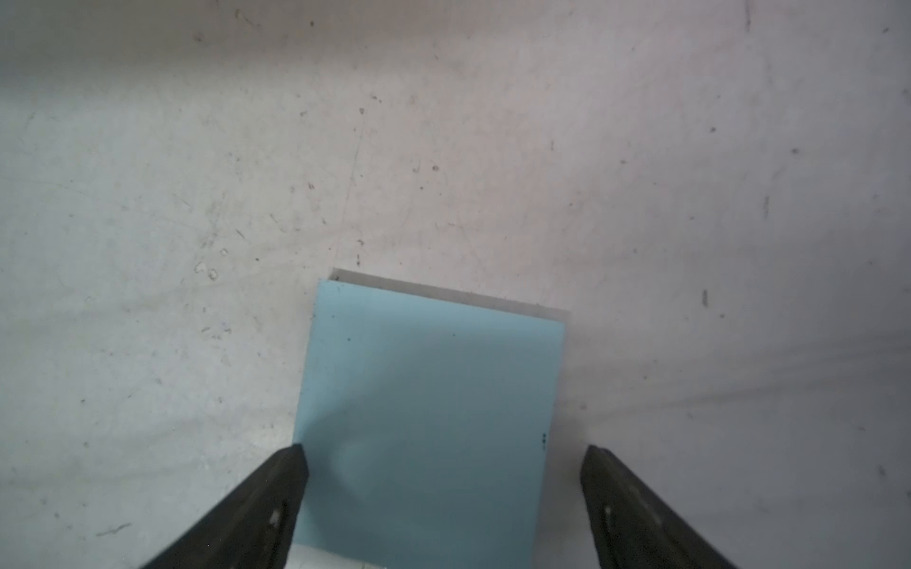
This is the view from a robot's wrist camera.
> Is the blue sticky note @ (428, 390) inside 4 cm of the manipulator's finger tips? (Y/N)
Y
